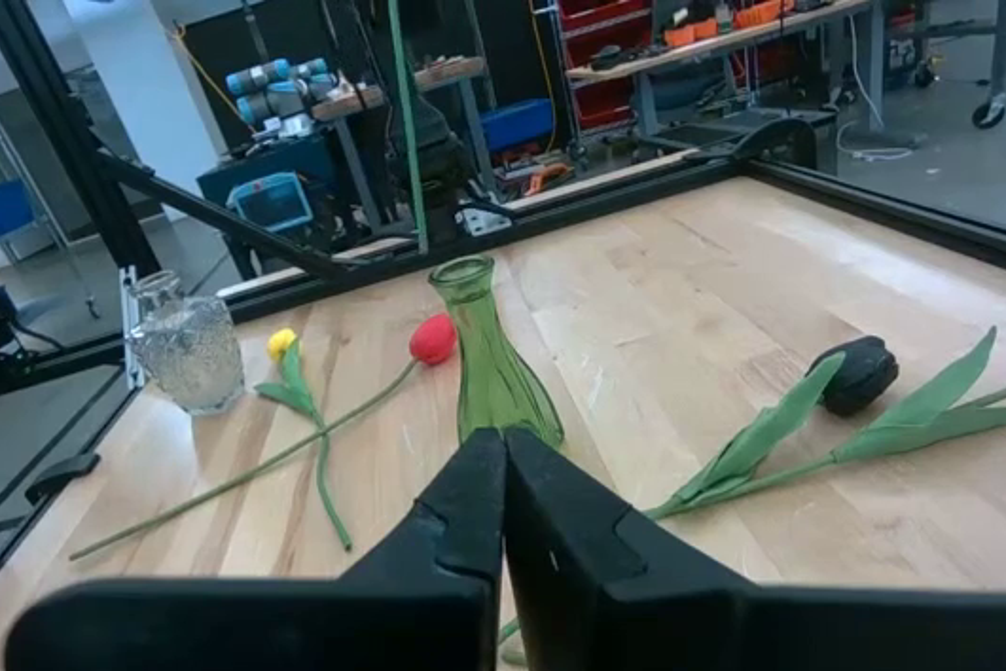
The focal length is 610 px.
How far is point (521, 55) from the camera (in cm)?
396.0
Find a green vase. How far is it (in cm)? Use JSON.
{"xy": [503, 395], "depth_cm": 34.2}
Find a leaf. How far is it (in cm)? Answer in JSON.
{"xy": [730, 471], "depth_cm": 30.3}
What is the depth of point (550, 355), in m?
0.47
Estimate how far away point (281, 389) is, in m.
0.54
